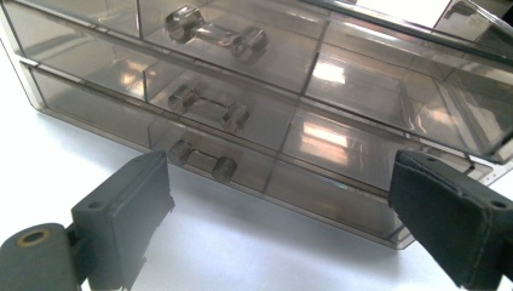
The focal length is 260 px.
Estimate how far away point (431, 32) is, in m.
0.077
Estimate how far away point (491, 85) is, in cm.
8.2
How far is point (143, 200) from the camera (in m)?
0.076
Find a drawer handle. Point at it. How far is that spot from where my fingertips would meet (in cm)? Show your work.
Where the fingertips would meet: at (276, 165), depth: about 11.2 cm
Drawer handle: at (246, 43), depth: about 8.9 cm
Ahead = object depth - fingertip depth = 8.9 - 11.2 = -2.3 cm
Right of the fingertips: about -1.2 cm
Down from the fingertips: about -4.3 cm
Straight-line distance = sqrt(ahead^2 + right^2 + down^2) = sqrt((-2.3)^2 + (-1.2)^2 + (-4.3)^2) = 5.0 cm
